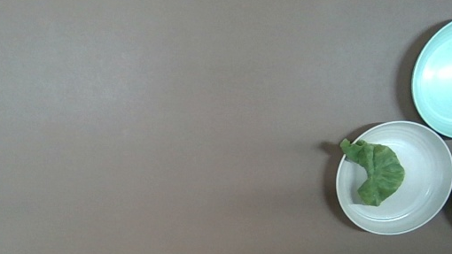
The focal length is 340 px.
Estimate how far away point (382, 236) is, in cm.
61.9
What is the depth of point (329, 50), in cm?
56.6
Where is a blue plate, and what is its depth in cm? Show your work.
Location: (441, 70)
Edge pixels: (441, 29), (441, 133)
Apparent span = 133 - 29 = 104 px
Physical span: about 16.4 cm
Distance = focal length * physical span / apparent span = 340 * 16.4 / 104 = 53.6 cm
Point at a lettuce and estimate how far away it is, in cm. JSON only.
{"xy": [378, 159], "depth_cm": 57.2}
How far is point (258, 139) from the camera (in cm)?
59.4
